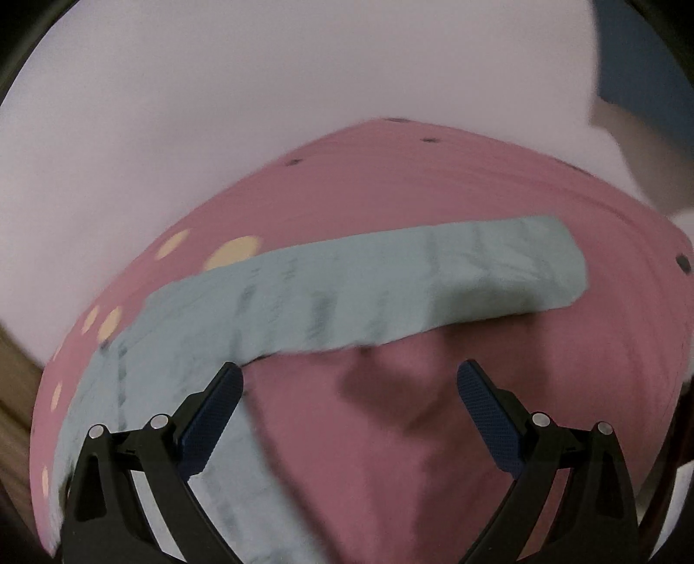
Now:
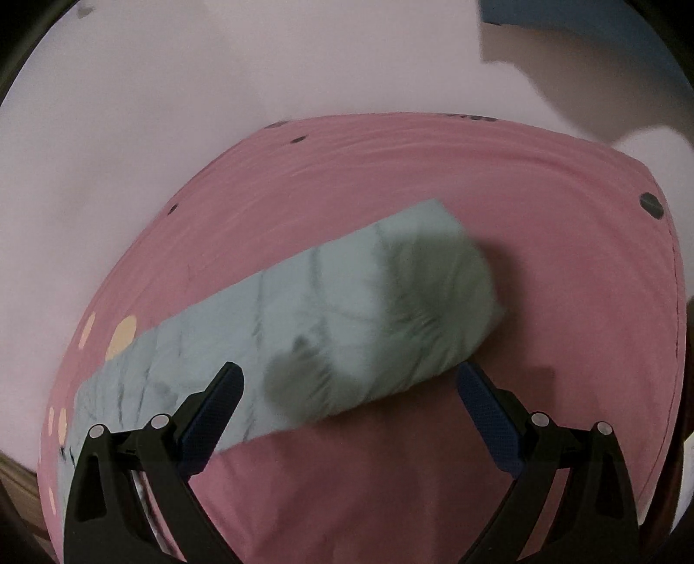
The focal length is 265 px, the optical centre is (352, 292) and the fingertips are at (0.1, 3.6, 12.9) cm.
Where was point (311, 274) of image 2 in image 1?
[475, 238]
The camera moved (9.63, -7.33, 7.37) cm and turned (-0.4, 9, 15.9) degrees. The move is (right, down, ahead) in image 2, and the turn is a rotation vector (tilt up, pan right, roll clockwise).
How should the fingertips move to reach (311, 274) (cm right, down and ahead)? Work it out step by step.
In image 1: (475, 238)
Lens distortion: too large to triangulate
Estimated depth ≈ 19.0 cm
Right of the camera = (x − centre x) × depth ÷ focal length = (311 − 352) × 19.0 ÷ 265 = -2.9 cm
Down from the camera = (y − centre y) × depth ÷ focal length = (274 − 292) × 19.0 ÷ 265 = -1.3 cm
From the fingertips = (right, down, depth) − fingertips = (-2.9, -1.3, 19.0) − (0.1, 3.6, 12.9) = (-3.0, -4.9, 6.1) cm
Between the fingers? no
